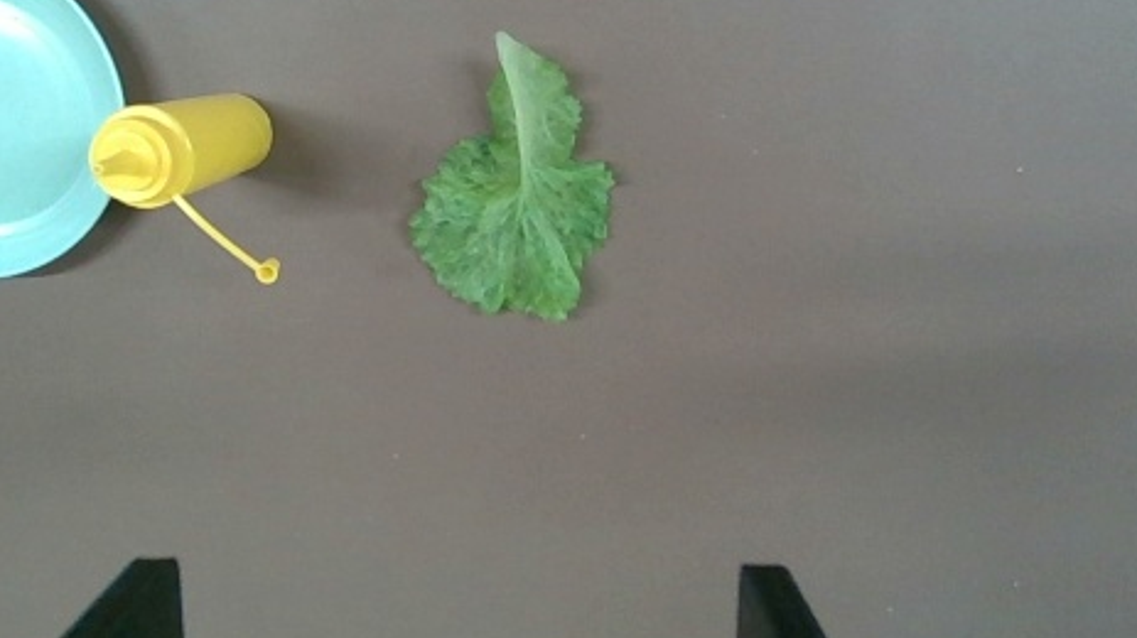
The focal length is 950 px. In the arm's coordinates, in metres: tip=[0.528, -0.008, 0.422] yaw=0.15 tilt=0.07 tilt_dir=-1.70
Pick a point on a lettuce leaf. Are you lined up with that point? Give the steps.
Lettuce leaf: at (507, 226)
Going straight down, the gripper lands at: (519, 217)
Error right in the image ~ -0.008 m
Error up in the image ~ -0.006 m
Image right, in the arm's axes = (cos(yaw), sin(yaw)) = (cos(0.15), sin(0.15)) = (0.989, 0.149)
Image up, in the arm's axes = (-sin(yaw), cos(yaw)) = (-0.149, 0.989)
Move = error right * image right + error up * image up = -0.008 * (0.989, 0.149) + (-0.006) * (-0.149, 0.989) = (-0.007, -0.007) m
Target = tip + move = (0.528, -0.008) + (-0.007, -0.007) = (0.521, -0.015) m
Length of the move = sqrt((-0.007)**2 + (-0.007)**2) = 0.010 m
Lined up (within 0.02 m)? 0.010 < 0.02, so yes
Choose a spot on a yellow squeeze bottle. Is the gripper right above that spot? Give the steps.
Yellow squeeze bottle: at (158, 153)
Going straight down, the gripper lands at: (519, 217)
Error right in the image ~ -0.159 m
Error up in the image ~ 0.052 m
Image right, in the arm's axes = (cos(yaw), sin(yaw)) = (cos(0.15), sin(0.15)) = (0.989, 0.149)
Image up, in the arm's axes = (-sin(yaw), cos(yaw)) = (-0.149, 0.989)
Move = error right * image right + error up * image up = -0.159 * (0.989, 0.149) + 0.052 * (-0.149, 0.989) = (-0.165, 0.028) m
Target = tip + move = (0.528, -0.008) + (-0.165, 0.028) = (0.363, 0.020) m
Length of the move = sqrt((-0.165)**2 + 0.028**2) = 0.167 m
Lined up (within 0.02 m)? 0.167 >= 0.02, so no
